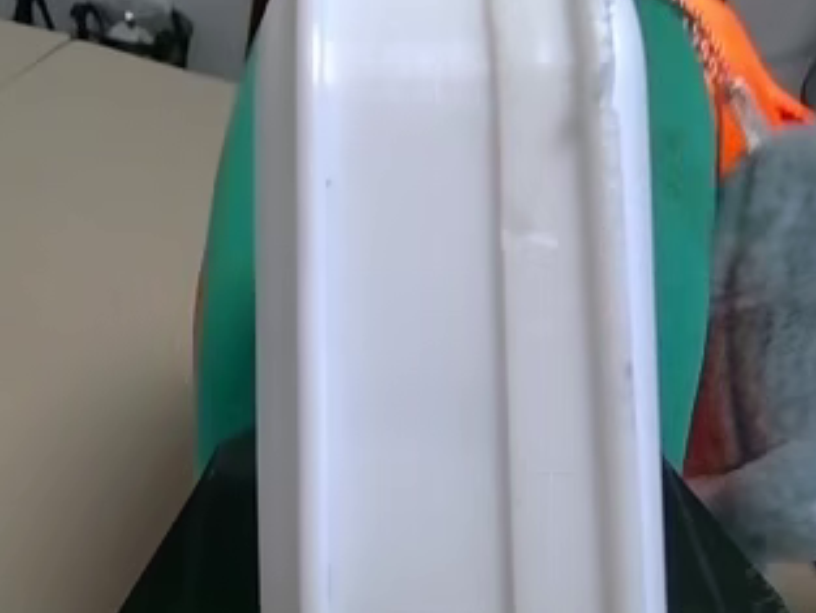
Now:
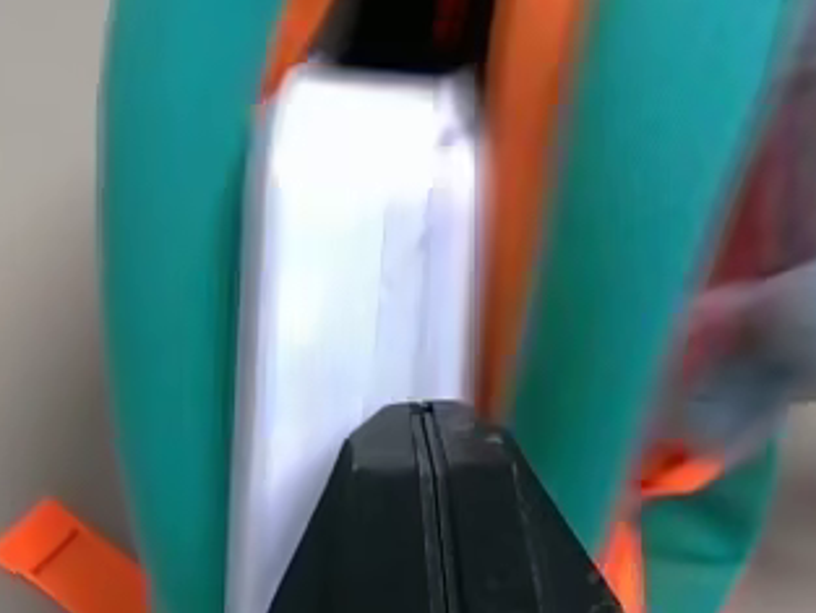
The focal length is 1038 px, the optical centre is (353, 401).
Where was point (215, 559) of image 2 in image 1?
out of view
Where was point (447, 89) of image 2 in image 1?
moved
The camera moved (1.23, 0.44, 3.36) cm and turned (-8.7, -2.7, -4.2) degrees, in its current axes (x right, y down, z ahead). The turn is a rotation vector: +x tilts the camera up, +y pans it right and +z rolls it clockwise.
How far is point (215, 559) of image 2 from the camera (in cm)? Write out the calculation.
Match in image 1: out of view, so can't triangulate
Depth by eye ~ 14.5 cm
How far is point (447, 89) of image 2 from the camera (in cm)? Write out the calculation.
Match in image 1: it moved, so can't triangulate
Depth by eye ~ 12.0 cm
